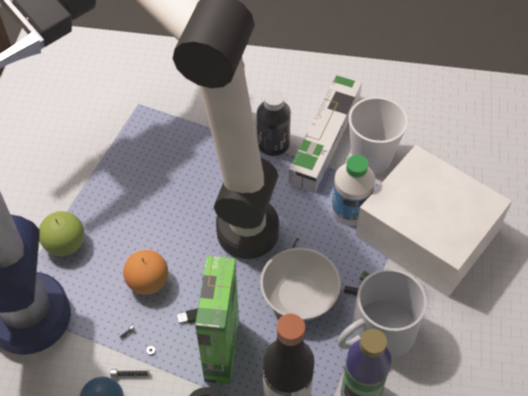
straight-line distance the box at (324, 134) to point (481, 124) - 10.5 inches
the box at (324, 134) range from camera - 50.6 inches
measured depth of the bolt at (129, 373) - 43.4 inches
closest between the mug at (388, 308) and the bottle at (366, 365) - the bottle
